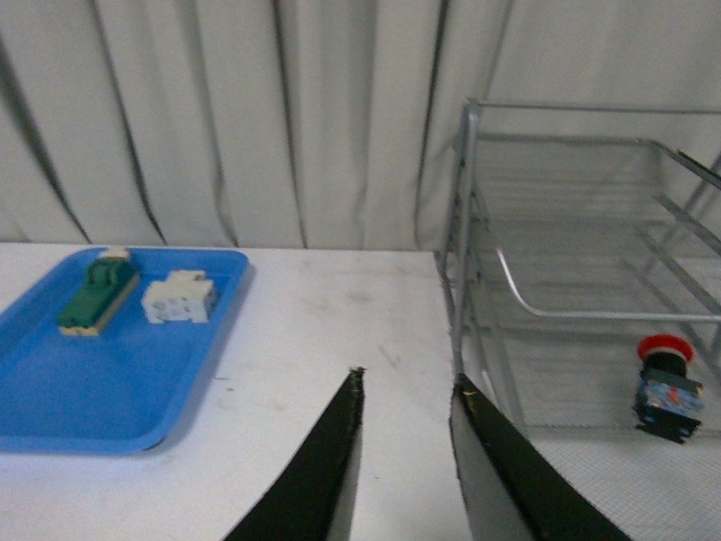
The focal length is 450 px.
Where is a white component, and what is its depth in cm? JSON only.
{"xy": [178, 298], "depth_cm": 54.8}
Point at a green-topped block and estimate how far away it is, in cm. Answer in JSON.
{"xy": [100, 293], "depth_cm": 57.0}
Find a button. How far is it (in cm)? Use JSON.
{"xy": [668, 383], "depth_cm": 32.9}
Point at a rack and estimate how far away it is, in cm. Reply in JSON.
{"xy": [463, 227], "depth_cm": 46.1}
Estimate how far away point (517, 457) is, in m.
0.07
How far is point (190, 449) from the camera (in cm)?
41.7
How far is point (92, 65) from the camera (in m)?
0.54
